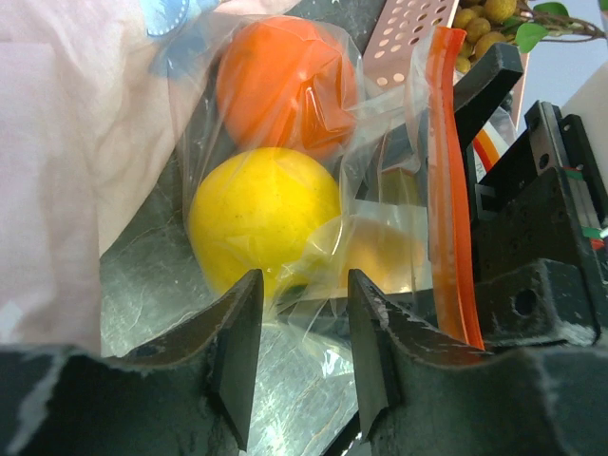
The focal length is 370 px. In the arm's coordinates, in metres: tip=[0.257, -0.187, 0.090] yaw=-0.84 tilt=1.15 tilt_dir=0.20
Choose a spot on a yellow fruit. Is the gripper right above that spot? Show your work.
Yellow fruit: pixel (258, 206)
Going straight down, the gripper lands at: (270, 272)
Offset right in the picture ≈ -0.005 m
Offset up in the picture ≈ 0.029 m
Picture right, in the arm's axes = (cos(yaw), sin(yaw)) = (cos(-0.84), sin(-0.84)) = (0.667, -0.745)
Picture up, in the arm's axes = (-sin(yaw), cos(yaw)) = (0.745, 0.667)
Move = offset right × picture right + offset up × picture up = -0.005 × (0.667, -0.745) + 0.029 × (0.745, 0.667) = (0.018, 0.023) m
New position = tip + move = (0.257, -0.187) + (0.018, 0.023) = (0.275, -0.164) m
Length of the move = √(0.018² + 0.023²) = 0.029 m
Lined up (within 0.02 m)? 0.029 ≥ 0.02, so no
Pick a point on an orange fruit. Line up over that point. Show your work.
Orange fruit: pixel (286, 76)
Going straight down, the gripper lands at: (270, 272)
Offset right in the picture ≈ 0.022 m
Offset up in the picture ≈ 0.097 m
Picture right, in the arm's axes = (cos(yaw), sin(yaw)) = (cos(-0.84), sin(-0.84)) = (0.667, -0.745)
Picture up, in the arm's axes = (-sin(yaw), cos(yaw)) = (0.745, 0.667)
Move = offset right × picture right + offset up × picture up = 0.022 × (0.667, -0.745) + 0.097 × (0.745, 0.667) = (0.087, 0.048) m
New position = tip + move = (0.257, -0.187) + (0.087, 0.048) = (0.344, -0.139) m
Length of the move = √(0.087² + 0.048²) = 0.099 m
Lined up to begin with (within 0.02 m)? 0.099 ≥ 0.02, so no
